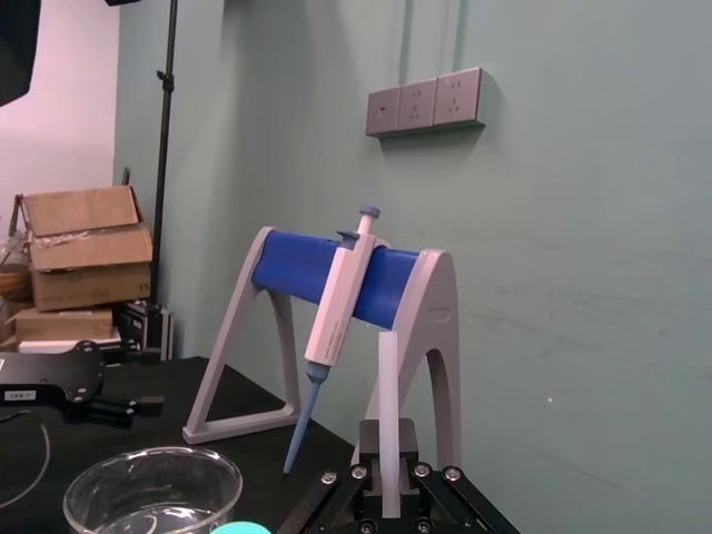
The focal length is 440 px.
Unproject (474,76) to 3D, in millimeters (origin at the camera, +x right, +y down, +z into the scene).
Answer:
(191, -332, 729)

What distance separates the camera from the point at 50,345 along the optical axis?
1515 millimetres

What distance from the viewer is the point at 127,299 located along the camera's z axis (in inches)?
68.86

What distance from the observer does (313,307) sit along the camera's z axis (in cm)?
108.3

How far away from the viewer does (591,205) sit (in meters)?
0.632

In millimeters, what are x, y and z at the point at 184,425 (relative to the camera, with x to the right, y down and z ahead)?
(-233, 200, 575)

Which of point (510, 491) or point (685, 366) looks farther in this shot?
point (510, 491)

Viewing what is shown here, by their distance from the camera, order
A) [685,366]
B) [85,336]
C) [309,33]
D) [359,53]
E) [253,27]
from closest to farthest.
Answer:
1. [685,366]
2. [359,53]
3. [309,33]
4. [253,27]
5. [85,336]

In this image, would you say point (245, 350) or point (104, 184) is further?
point (104, 184)

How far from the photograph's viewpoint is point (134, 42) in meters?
2.164

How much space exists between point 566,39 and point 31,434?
90.3cm

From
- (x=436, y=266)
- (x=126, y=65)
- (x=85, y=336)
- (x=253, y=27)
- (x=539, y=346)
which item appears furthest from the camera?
(x=126, y=65)

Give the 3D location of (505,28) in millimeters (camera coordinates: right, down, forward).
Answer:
(244, -413, 729)

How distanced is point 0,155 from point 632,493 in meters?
2.735

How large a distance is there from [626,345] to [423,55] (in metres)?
0.634

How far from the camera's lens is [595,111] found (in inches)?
24.76

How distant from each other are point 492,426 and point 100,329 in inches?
58.55

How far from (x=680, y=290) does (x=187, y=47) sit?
1777mm

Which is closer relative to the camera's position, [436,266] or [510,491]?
[436,266]

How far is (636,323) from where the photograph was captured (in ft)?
1.931

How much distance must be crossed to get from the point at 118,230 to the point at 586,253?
5.406 feet

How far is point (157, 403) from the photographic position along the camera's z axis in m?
0.398

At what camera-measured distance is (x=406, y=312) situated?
34.0 cm
